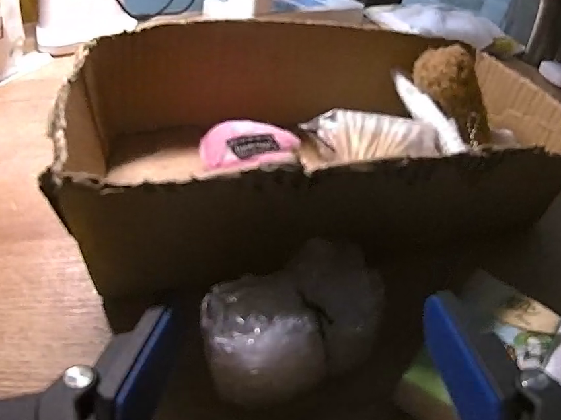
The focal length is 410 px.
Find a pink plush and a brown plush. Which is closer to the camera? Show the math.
Pink plush: at (233, 142), depth ≈ 18.4 cm
Brown plush: at (443, 73), depth ≈ 21.5 cm
Comparison: 18.4 < 21.5
Closer to the camera: pink plush
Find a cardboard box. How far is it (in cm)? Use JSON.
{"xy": [152, 225], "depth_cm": 12.2}
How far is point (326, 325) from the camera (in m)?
0.121
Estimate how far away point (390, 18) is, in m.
0.458
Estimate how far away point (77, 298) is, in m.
0.147
